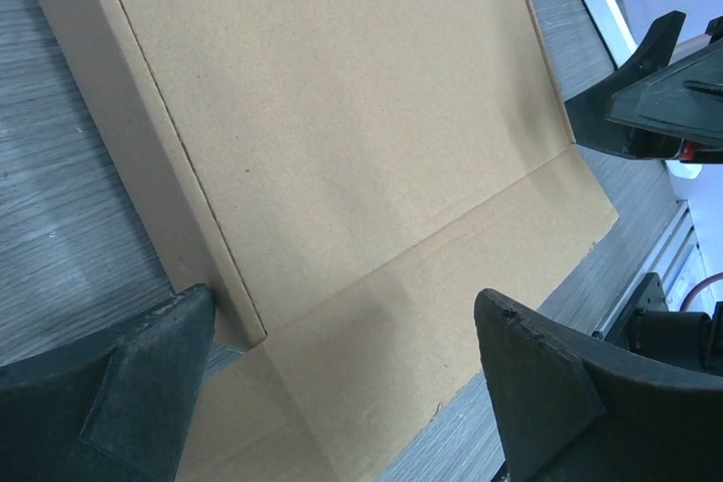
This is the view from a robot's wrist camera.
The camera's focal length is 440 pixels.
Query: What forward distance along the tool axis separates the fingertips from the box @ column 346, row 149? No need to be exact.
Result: About 6 cm.
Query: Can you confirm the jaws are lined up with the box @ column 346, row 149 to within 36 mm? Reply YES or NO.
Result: YES.
